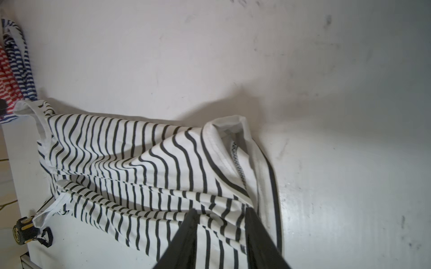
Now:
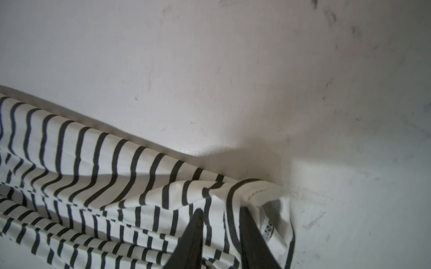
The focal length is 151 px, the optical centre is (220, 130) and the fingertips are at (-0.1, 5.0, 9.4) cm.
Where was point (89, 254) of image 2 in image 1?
[129, 219]
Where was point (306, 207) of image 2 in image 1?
[272, 139]
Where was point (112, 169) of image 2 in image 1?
[132, 143]
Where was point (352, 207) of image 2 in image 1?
[307, 127]
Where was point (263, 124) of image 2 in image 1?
[223, 82]
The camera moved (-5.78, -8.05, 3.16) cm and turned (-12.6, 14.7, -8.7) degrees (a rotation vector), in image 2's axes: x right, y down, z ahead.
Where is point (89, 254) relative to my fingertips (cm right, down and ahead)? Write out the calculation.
In image 1: (129, 219)
Lens distortion: small
Corrected for the turn = (129, 219) rotated by (12.6, -14.7, 8.7) degrees = (66, 174)
Disparity in y = 174 - 254 = -80 px
Pixels from centre = 174 - 130 = 44 px
Depth = (focal length * move down - pixels from centre * move ahead) / disparity = (151 * (-8.05) - 44 * 3.16) / (-80) = (-1215.55 - 139.04) / (-80) = -1354.59 / (-80) = 16.9 cm
Right of the camera ≈ -14.8 cm
Down from the camera ≈ 13.0 cm
From the fingertips = (right, down, depth) - fingertips = (-14.8, 13.0, 16.9) - (-0.1, 5.0, 9.4) = (-14.7, 8.0, 7.5) cm
Is that point where the fingertips would close? no
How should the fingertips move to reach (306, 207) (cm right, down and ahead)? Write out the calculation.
In image 1: (272, 139)
Lens distortion: small
Corrected for the turn = (272, 139) rotated by (12.6, -14.7, 8.7) degrees = (232, 111)
Disparity in y = 111 - 207 = -96 px
Pixels from centre = 111 - 130 = -19 px
Depth = (focal length * move down - pixels from centre * move ahead) / disparity = (151 * (-8.05) - (-19) * 3.16) / (-96) = (-1215.55 - (-60.04)) / (-96) = -1155.51 / (-96) = 12.0 cm
Right of the camera ≈ 6.8 cm
Down from the camera ≈ 5.8 cm
From the fingertips = (right, down, depth) - fingertips = (6.8, 5.8, 12.0) - (-0.1, 5.0, 9.4) = (6.9, 0.8, 2.6) cm
Is that point where the fingertips would close? no
